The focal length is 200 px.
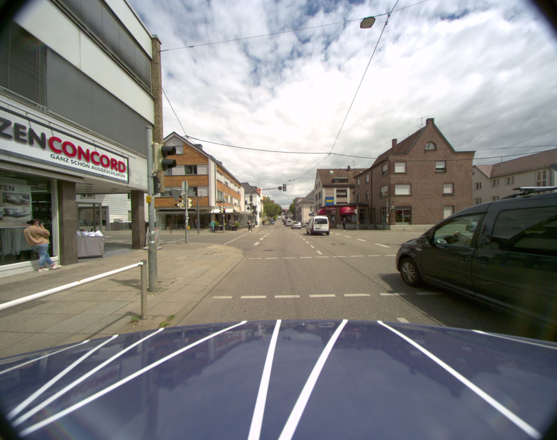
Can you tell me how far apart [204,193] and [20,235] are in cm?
2054

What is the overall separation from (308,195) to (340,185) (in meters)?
24.6

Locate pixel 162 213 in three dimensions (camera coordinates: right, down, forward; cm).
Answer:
(-1558, -120, 2611)

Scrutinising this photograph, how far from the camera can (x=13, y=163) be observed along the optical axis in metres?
4.77

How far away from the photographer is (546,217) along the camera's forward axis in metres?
2.26

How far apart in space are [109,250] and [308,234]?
1601 centimetres

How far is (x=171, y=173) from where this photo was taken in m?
4.18

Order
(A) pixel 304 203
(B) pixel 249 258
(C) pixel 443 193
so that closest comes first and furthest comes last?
(B) pixel 249 258 → (C) pixel 443 193 → (A) pixel 304 203

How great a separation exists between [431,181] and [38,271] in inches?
1334

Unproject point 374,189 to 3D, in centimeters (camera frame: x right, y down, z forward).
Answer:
(1473, -504, 3034)

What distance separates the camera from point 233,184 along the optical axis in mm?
37243

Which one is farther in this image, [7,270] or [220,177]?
[220,177]

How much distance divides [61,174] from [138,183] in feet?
10.3

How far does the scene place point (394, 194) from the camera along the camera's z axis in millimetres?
25594

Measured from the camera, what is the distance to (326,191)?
48040 millimetres

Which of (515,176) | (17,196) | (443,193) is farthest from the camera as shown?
(515,176)

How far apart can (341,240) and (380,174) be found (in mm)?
18702

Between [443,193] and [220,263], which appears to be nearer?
[220,263]

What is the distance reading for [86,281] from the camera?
5162 millimetres

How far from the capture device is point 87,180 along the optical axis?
6603 millimetres

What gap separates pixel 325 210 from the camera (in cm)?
3481

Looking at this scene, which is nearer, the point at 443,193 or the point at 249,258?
the point at 249,258

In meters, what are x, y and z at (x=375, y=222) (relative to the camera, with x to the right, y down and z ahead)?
(15.21, 0.07, 30.84)
